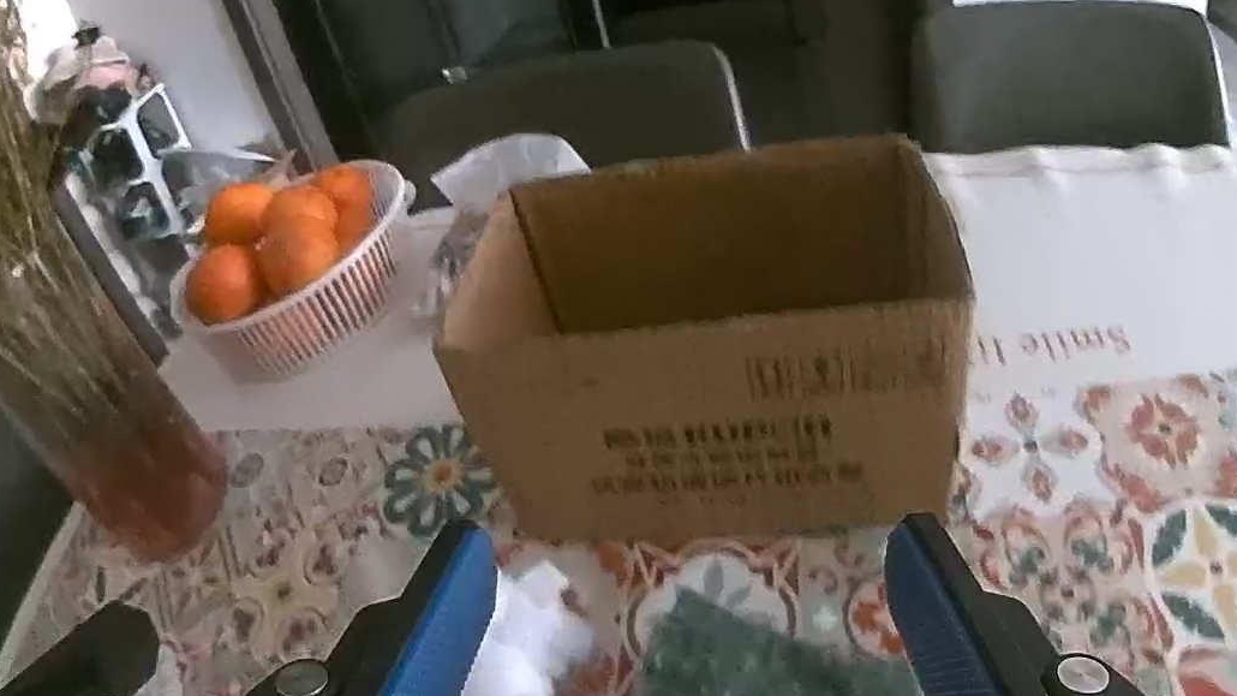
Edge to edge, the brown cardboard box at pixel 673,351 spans 224 mm.
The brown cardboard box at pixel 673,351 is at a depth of 298 mm.
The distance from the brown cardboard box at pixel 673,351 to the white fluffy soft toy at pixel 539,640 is 153 mm.
